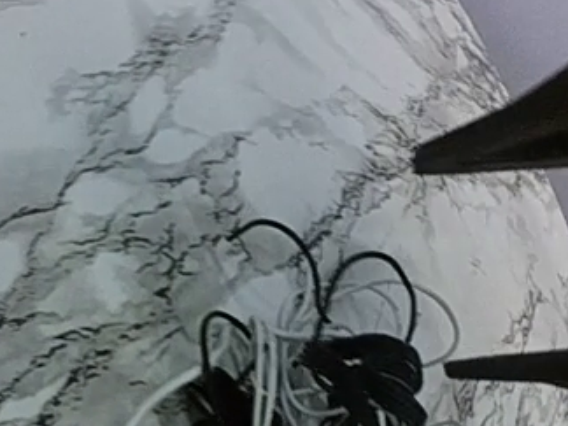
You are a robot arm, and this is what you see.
**Say whether the spot at pixel [369, 312] is located less than 14 cm from the camera that shot this.**
No.

**What's the distance between the spot at pixel [384, 349] and the spot at pixel [369, 312]?**
About 7 cm apart.

**Estimate the depth separation of the spot at pixel [468, 21] relative to the spot at pixel [49, 144].**
38 cm behind.

**How far apart are the spot at pixel [314, 295] and the spot at pixel [468, 21] in real space, point to point?**
Somewhere around 43 cm.

